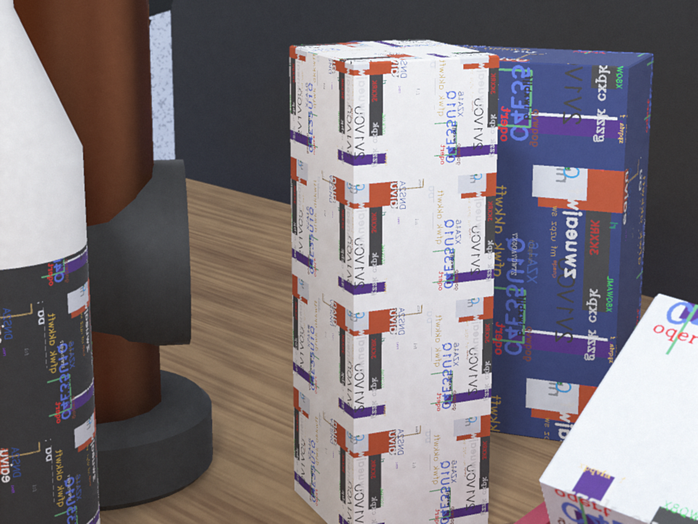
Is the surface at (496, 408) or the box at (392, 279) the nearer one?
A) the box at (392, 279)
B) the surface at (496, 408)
A
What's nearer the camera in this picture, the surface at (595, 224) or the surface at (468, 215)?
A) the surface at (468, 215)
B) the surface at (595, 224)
A
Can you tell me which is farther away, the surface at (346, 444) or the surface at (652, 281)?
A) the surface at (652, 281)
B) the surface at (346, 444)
A
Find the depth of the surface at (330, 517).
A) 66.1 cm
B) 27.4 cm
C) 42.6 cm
A
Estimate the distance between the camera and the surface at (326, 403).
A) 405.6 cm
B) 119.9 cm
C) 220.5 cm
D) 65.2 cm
D
